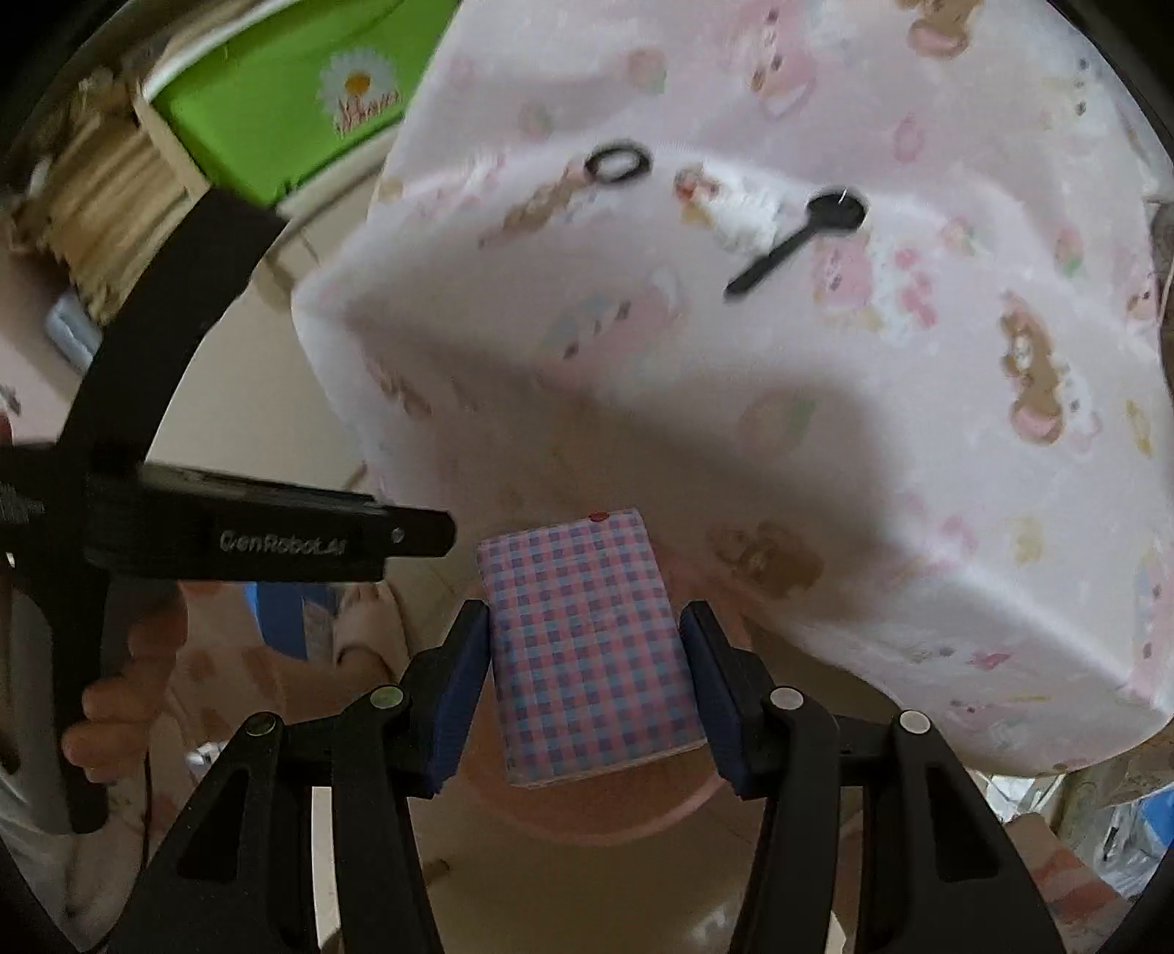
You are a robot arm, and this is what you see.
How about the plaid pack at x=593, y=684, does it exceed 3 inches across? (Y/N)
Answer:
N
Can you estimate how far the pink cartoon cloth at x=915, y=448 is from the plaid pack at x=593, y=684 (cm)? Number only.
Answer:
12.1
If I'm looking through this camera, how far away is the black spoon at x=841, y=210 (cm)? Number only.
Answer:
16.3
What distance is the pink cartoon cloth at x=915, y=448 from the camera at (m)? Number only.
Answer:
0.116
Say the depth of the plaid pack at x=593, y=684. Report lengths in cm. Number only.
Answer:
10.8
